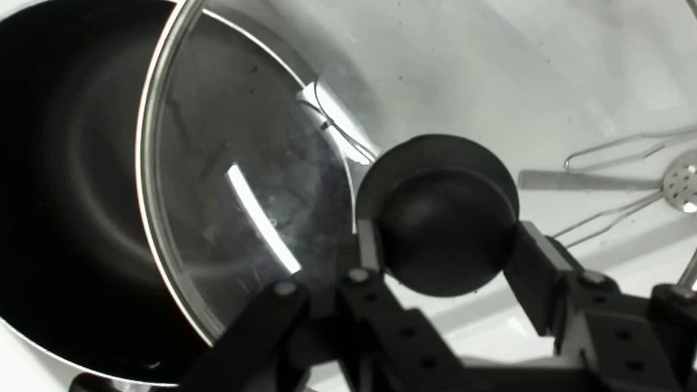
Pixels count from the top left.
What distance is the spot at pixel 460,95 from the camera at? Use a full sentence.
Answer:
The depth of the spot at pixel 460,95 is 35.1 centimeters.
Work out whether the spot at pixel 154,288 or the spot at pixel 610,21 is the more distant one. Use a full sentence.
Answer:
Of the two, the spot at pixel 154,288 and the spot at pixel 610,21, the farther is the spot at pixel 154,288.
What's the depth of the spot at pixel 569,355 in this frame? Use a full sentence.
Answer:
The depth of the spot at pixel 569,355 is 11.4 centimeters.
Is the spot at pixel 558,344 or is the spot at pixel 396,101 the farther one from the camera? Use a full sentence.
Answer:
Of the pair the spot at pixel 558,344 and the spot at pixel 396,101, the one farther out is the spot at pixel 396,101.
What's the z-distance of the spot at pixel 656,388 from the camera? Use a full sentence.
Answer:
The scene depth at the spot at pixel 656,388 is 8.0 centimeters.
